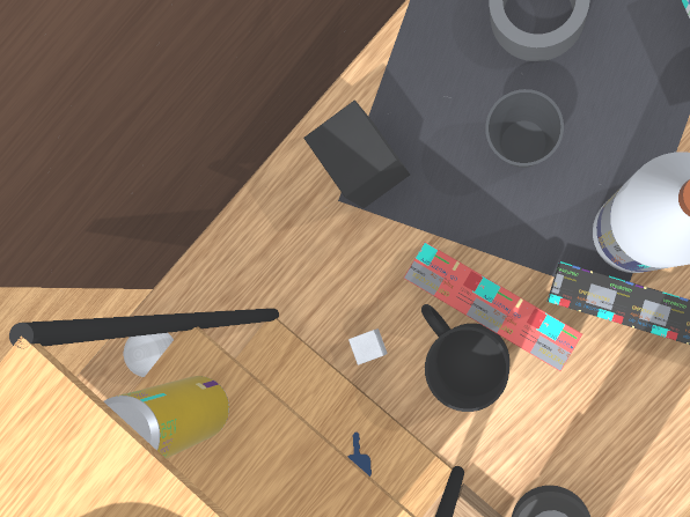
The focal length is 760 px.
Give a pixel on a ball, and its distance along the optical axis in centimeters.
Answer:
[145, 352], 85.4 centimeters

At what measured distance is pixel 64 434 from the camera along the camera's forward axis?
1.431 ft

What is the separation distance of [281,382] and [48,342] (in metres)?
0.431

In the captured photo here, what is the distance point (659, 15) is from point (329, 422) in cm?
57.5

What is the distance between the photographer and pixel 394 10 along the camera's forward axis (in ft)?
5.893

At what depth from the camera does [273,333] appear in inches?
34.39

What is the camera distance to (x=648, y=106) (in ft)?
2.630

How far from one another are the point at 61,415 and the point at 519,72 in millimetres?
604

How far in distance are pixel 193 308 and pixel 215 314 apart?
207mm

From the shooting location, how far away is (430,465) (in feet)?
2.717

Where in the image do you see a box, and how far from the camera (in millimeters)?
(357,155), 767 millimeters

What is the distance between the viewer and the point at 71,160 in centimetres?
124.6

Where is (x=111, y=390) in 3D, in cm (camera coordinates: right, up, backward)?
(-27.1, -15.4, -92.1)

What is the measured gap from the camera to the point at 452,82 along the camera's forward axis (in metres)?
0.850

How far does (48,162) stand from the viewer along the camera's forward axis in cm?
120.4

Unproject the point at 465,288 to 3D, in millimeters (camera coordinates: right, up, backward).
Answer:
(127, -32, -798)
